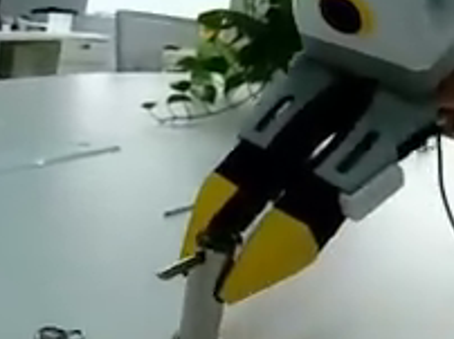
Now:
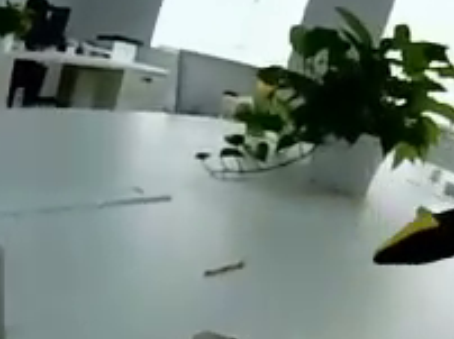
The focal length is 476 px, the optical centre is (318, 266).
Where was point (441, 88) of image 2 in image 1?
hidden
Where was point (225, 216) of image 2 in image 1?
[178, 159]
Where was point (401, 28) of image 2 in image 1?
out of view
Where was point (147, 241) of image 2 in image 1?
[99, 190]
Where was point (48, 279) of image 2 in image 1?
[0, 240]
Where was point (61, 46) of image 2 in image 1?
out of view
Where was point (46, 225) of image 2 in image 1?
out of view
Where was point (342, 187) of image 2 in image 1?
hidden
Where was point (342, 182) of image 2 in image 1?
hidden
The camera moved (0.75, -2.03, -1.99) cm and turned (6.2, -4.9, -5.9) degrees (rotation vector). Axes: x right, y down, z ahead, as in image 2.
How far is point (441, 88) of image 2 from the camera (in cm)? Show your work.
Match in image 1: hidden, so can't triangulate
Estimated depth ≈ 86.2 cm
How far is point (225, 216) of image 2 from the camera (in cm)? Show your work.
Match in image 1: (178, 159)
Lens distortion: too large to triangulate
Estimated depth ≈ 61.1 cm
